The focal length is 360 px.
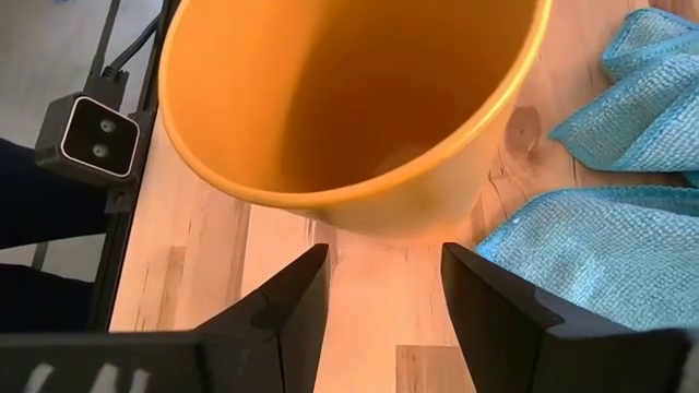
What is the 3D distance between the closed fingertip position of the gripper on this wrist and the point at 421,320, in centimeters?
6.7

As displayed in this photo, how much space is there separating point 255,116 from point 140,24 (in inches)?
88.63

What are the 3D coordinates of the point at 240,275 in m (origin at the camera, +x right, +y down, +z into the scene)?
(-0.064, 0.043, 0.197)

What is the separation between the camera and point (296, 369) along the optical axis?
6.8 cm

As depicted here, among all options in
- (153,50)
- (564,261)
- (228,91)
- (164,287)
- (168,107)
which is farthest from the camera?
(153,50)

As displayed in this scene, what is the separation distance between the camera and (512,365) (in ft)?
0.222

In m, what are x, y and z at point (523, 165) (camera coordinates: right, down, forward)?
(0.080, -0.015, 0.169)

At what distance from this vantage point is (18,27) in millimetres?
2273

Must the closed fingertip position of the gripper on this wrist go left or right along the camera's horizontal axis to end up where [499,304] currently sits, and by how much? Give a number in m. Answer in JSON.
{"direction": "right", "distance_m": 0.019}

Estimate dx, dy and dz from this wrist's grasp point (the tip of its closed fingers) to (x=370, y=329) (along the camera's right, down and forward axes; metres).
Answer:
(-0.004, 0.043, 0.057)

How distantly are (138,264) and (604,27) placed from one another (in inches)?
11.73

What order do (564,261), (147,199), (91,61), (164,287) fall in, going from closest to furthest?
(564,261), (164,287), (147,199), (91,61)

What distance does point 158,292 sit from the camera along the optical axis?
0.696 feet

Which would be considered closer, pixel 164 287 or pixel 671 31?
pixel 671 31

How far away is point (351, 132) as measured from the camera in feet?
0.495

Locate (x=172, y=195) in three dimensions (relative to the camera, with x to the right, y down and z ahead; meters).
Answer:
(-0.122, -0.001, 0.234)

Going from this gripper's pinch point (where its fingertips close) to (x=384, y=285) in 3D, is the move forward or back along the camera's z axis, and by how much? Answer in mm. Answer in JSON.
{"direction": "forward", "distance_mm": 62}

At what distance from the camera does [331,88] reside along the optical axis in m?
0.134

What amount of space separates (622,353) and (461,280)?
0.153ft

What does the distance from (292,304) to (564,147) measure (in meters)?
0.154

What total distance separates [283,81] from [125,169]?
177 millimetres

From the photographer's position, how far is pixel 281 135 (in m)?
0.121

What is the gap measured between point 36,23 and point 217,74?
309.4 centimetres

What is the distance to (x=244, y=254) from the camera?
200mm

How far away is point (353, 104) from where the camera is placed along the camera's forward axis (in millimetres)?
143

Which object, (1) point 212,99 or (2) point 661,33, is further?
(2) point 661,33

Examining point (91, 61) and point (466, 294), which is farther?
point (91, 61)
